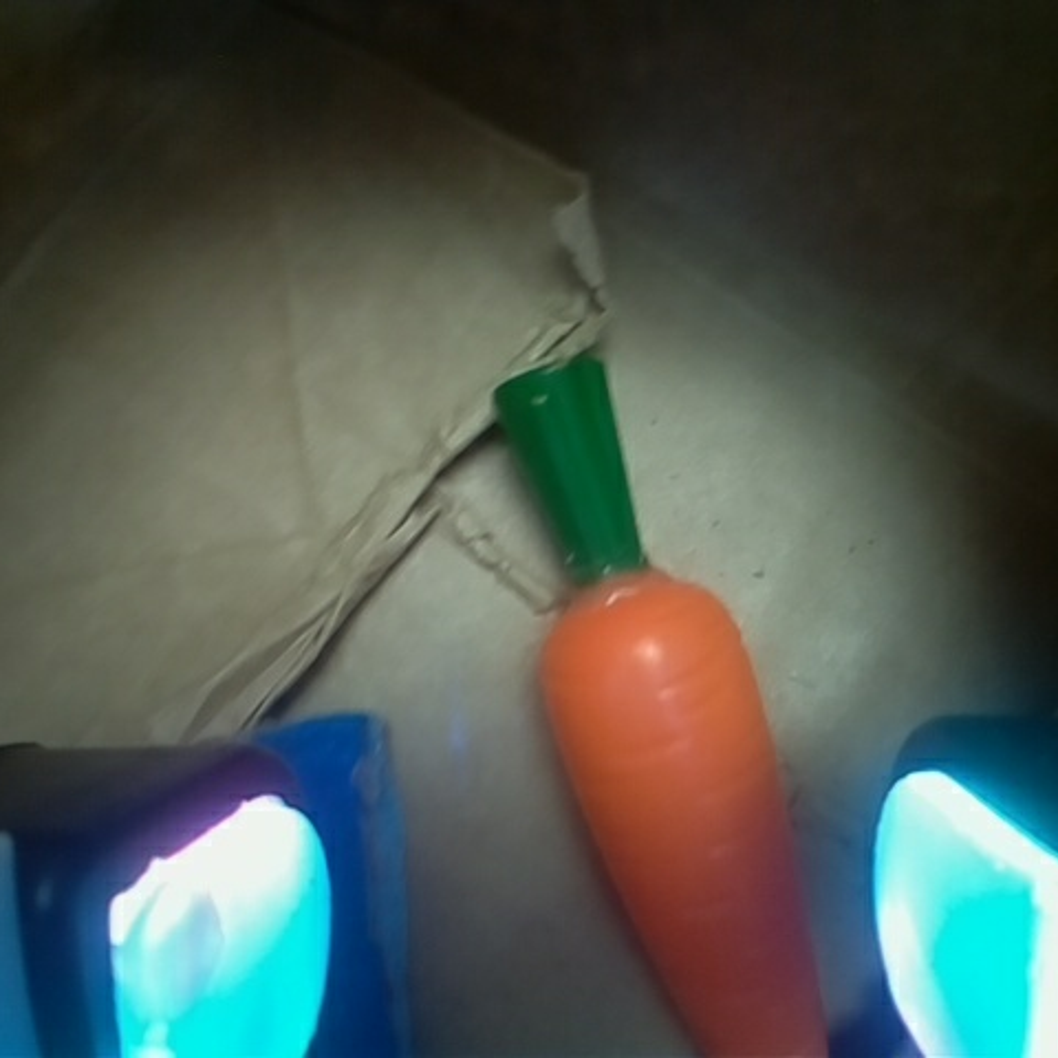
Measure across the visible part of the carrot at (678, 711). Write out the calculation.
Physical span ≈ 2.8 cm
Opposite edges: (558, 743), (756, 691)
Span in the image = √((756 − 558)² + (743 − 691)²) = 205 px
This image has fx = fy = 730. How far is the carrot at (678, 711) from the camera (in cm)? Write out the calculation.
Distance from the camera = focal length × physical span ÷ span in the image = 730 × 2.8 ÷ 205 = 10.0 cm
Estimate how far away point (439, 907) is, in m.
0.111
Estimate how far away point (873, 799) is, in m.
0.114
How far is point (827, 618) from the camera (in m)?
0.118
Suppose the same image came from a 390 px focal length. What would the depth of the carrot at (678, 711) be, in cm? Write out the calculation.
Distance from the camera = focal length × physical span ÷ span in the image = 390 × 2.8 ÷ 205 = 5.3 cm
